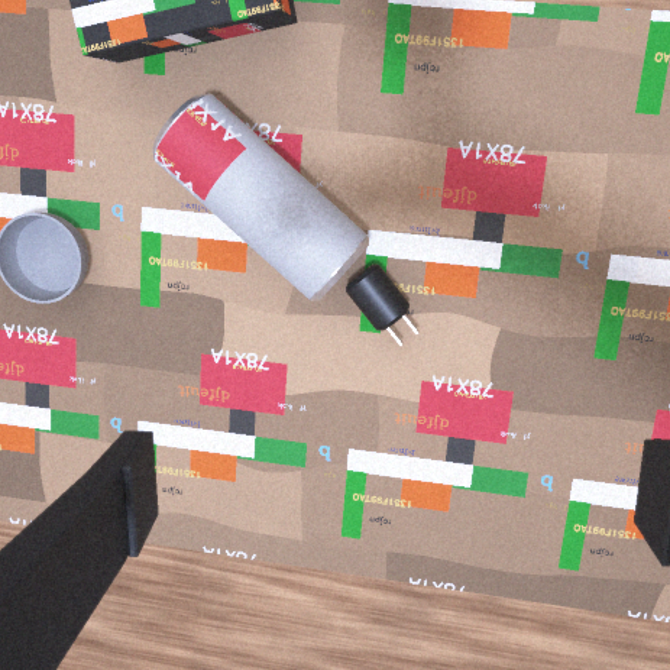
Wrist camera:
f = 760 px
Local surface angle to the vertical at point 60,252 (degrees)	90°
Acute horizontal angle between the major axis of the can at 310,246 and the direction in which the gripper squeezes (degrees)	41°
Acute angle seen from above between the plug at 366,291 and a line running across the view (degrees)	51°
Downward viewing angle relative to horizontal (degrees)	73°
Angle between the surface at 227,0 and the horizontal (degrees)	0°
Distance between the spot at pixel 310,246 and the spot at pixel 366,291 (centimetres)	5 cm
